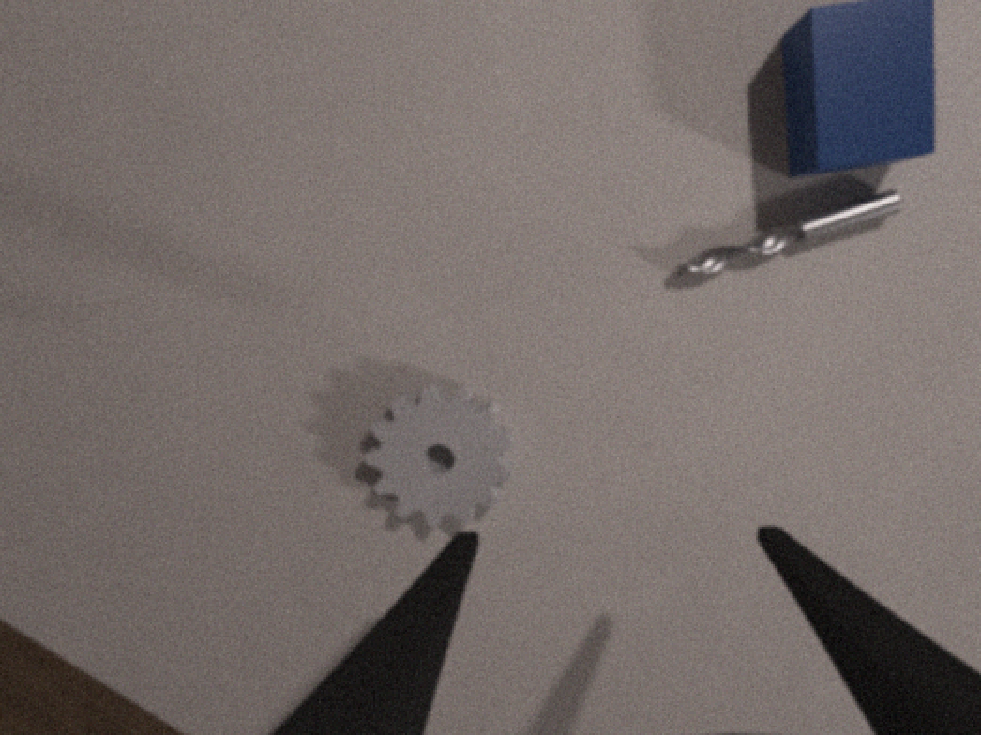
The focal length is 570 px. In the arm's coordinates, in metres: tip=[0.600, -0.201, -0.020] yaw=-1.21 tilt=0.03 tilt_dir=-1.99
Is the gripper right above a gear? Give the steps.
Gear: at (432, 475)
Spot straight below the gripper: (600, 452)
Error right in the picture: about -0.062 m
Error up in the picture: about -0.003 m
Picture right, in the arm's axes = (cos(yaw), sin(yaw)) = (cos(-1.21), sin(-1.21)) = (0.353, -0.936)
Picture up, in the arm's axes = (-sin(yaw), cos(yaw)) = (0.936, 0.353)
Move = error right * picture right + error up * picture up = -0.062 * (0.353, -0.936) + (-0.003) * (0.936, 0.353) = (-0.025, 0.057) m
New position = tip + move = (0.600, -0.201) + (-0.025, 0.057) = (0.575, -0.144) m
Length of the move = sqrt((-0.025)^2 + 0.057^2) = 0.062 m
Lined up (within 0.02 m)? 0.062 >= 0.02, so no
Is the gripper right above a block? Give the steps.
Block: at (860, 85)
Spot straight below the gripper: (600, 452)
Error right in the picture: about 0.079 m
Error up in the picture: about 0.125 m
Picture right, in the arm's axes = (cos(yaw), sin(yaw)) = (cos(-1.21), sin(-1.21)) = (0.353, -0.936)
Picture up, in the arm's axes = (-sin(yaw), cos(yaw)) = (0.936, 0.353)
Move = error right * picture right + error up * picture up = 0.079 * (0.353, -0.936) + 0.125 * (0.936, 0.353) = (0.145, -0.030) m
New position = tip + move = (0.600, -0.201) + (0.145, -0.030) = (0.745, -0.231) m
Length of the move = sqrt(0.145^2 + (-0.030)^2) = 0.148 m
Lined up (within 0.02 m)? 0.148 >= 0.02, so no
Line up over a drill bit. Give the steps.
Drill bit: at (798, 231)
Spot straight below the gripper: (600, 452)
Error right in the picture: about 0.069 m
Error up in the picture: about 0.082 m
Picture right, in the arm's axes = (cos(yaw), sin(yaw)) = (cos(-1.21), sin(-1.21)) = (0.353, -0.936)
Picture up, in the arm's axes = (-sin(yaw), cos(yaw)) = (0.936, 0.353)
Move = error right * picture right + error up * picture up = 0.069 * (0.353, -0.936) + 0.082 * (0.936, 0.353) = (0.101, -0.036) m
New position = tip + move = (0.600, -0.201) + (0.101, -0.036) = (0.701, -0.237) m
Length of the move = sqrt(0.101^2 + (-0.036)^2) = 0.107 m
Lined up already (within 0.02 m)? 0.107 >= 0.02, so no
